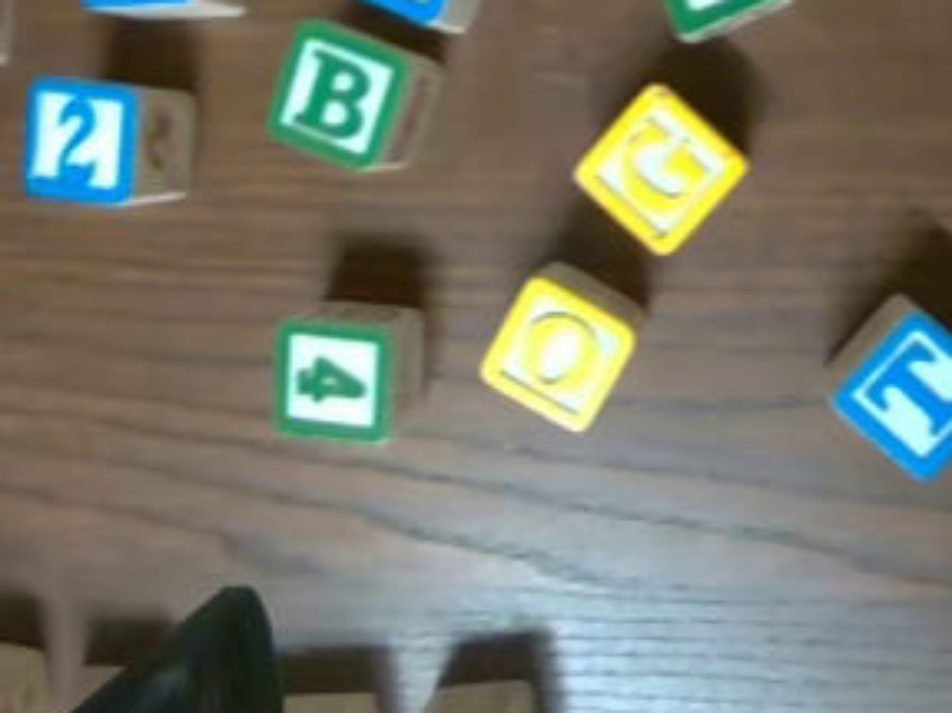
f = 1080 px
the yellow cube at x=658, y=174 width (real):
3.1 centimeters
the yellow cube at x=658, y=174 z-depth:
25.5 centimeters
